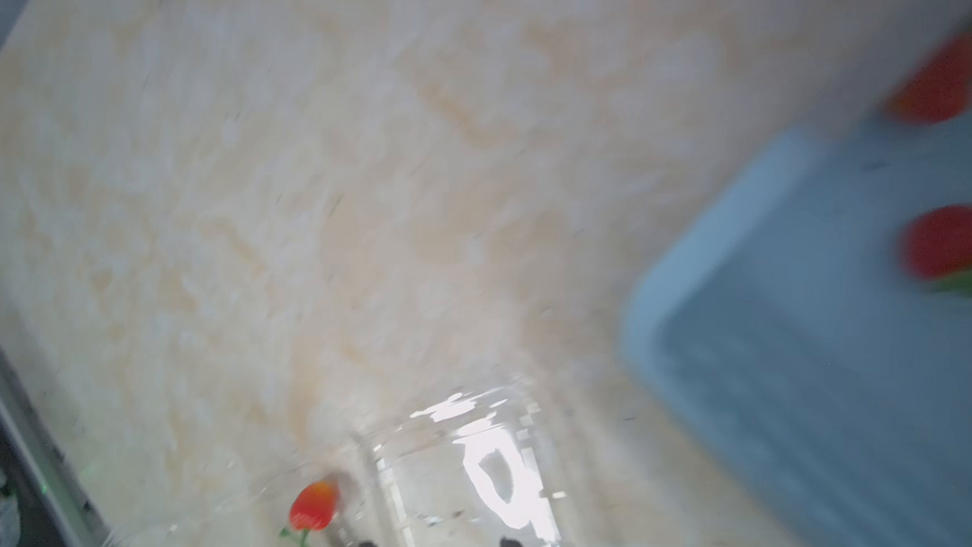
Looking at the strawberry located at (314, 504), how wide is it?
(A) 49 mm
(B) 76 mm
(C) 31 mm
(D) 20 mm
D
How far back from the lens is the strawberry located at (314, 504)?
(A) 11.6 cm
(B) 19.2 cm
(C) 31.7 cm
B
